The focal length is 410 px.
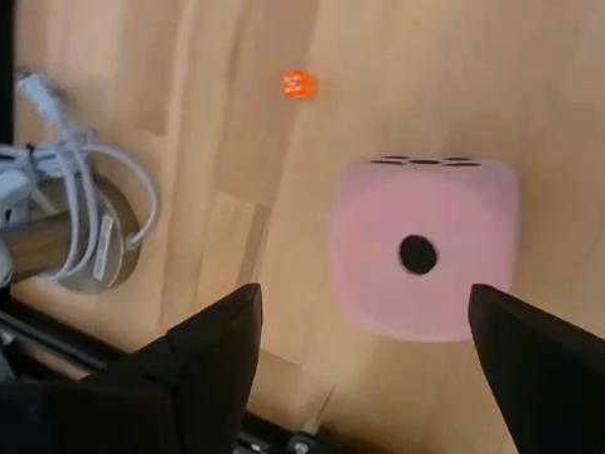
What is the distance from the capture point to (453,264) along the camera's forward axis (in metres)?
0.164

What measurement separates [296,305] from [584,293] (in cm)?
17.2

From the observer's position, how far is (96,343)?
0.337 metres

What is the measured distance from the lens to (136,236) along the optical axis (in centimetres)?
29.3

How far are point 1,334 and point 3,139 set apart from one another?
6.38 inches

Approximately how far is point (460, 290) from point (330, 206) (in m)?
0.110

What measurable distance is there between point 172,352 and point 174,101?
0.788ft

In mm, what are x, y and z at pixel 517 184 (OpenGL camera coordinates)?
(119, 23, -220)

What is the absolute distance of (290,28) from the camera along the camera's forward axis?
244 mm

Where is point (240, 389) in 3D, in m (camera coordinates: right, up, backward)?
(-0.014, -0.035, -0.089)

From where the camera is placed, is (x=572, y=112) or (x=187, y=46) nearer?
(x=572, y=112)

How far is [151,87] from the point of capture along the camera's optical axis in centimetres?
28.0

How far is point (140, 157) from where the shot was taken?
29.3 cm

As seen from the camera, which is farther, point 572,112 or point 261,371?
point 261,371

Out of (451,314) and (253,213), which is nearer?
(451,314)

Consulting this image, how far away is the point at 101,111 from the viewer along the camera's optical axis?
0.296 m

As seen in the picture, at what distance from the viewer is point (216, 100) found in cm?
26.7
